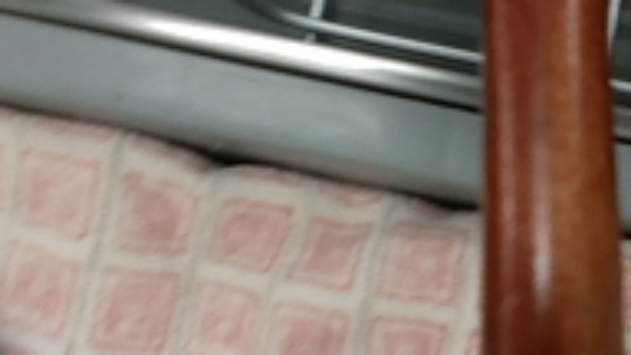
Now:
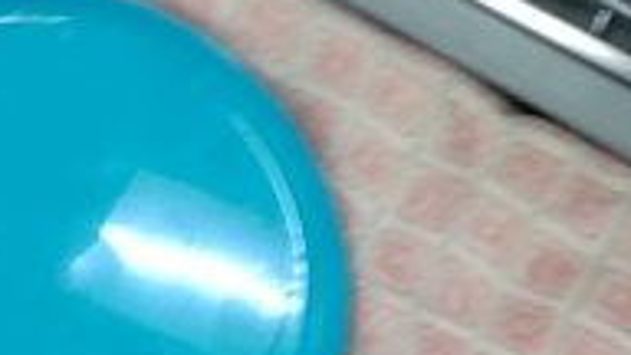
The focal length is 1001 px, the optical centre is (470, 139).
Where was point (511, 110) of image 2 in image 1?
[208, 165]
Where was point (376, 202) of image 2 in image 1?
[61, 339]
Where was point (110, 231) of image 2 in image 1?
out of view
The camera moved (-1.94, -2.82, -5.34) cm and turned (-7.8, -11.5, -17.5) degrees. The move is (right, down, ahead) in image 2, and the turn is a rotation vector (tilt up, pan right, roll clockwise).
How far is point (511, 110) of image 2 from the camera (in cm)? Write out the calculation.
Same point in image 1: (208, 165)
Lens distortion: small
With the camera's turn undone = (208, 165) rotated by (7.8, 11.5, 17.5) degrees = (435, -17)
Disparity in y = -17 − 110 = -127 px
Pixels from centre = -17 − 139 = -156 px
Depth = (focal length × move down − pixels from centre × move ahead) ÷ disparity = (1001 × (-2.82) − (-156) × (-5.34)) ÷ (-127) = (-2822.82 − 833.04) ÷ (-127) = -3655.86 ÷ (-127) = 28.8 cm
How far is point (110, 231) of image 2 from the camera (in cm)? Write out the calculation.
Same point in image 1: out of view, so can't triangulate
Depth ≈ 30.2 cm
